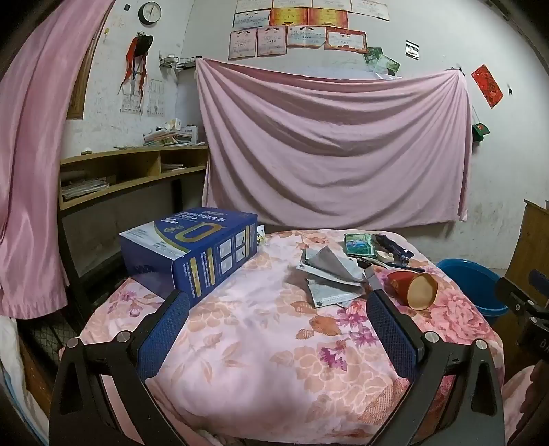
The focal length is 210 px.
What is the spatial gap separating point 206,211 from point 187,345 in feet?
0.827

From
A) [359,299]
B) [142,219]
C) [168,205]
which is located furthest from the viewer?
[168,205]

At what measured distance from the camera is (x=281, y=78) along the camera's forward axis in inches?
40.72

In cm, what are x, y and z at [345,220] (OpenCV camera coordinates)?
(41.9, -6.2, 123.7)

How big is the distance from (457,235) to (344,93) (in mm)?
1318

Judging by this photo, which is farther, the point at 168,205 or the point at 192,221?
the point at 168,205

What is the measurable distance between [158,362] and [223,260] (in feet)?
0.743

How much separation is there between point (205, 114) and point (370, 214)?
1205 mm

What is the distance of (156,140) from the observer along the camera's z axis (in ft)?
3.359

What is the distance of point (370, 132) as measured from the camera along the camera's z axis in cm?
106.5

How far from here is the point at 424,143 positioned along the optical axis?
1001mm

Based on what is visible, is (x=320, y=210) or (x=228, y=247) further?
(x=320, y=210)

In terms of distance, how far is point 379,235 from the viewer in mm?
456

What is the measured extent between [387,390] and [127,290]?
337 mm

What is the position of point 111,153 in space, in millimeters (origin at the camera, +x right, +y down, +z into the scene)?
(-589, -276, 539)

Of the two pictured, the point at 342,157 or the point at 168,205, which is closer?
the point at 342,157

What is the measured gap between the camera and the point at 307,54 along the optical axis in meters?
0.990

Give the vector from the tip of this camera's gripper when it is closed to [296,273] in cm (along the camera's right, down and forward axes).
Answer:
(3.1, 3.1, 18.9)

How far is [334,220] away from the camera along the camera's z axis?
1249mm

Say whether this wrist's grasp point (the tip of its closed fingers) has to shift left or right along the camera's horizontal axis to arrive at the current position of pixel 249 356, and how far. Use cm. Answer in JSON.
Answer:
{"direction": "left", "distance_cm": 2.4}

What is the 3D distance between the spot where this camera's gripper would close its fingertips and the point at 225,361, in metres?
0.105

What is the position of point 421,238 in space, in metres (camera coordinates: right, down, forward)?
(1.051, 0.055, 1.257)

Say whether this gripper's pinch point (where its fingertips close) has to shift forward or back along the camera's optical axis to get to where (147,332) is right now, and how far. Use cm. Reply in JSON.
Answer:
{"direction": "back", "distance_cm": 6.6}

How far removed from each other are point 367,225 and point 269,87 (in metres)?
1.050

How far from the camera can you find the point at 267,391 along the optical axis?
0.138 meters

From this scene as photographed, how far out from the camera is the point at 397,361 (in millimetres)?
62

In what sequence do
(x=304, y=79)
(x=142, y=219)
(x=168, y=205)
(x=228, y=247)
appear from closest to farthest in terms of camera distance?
(x=228, y=247) → (x=304, y=79) → (x=142, y=219) → (x=168, y=205)
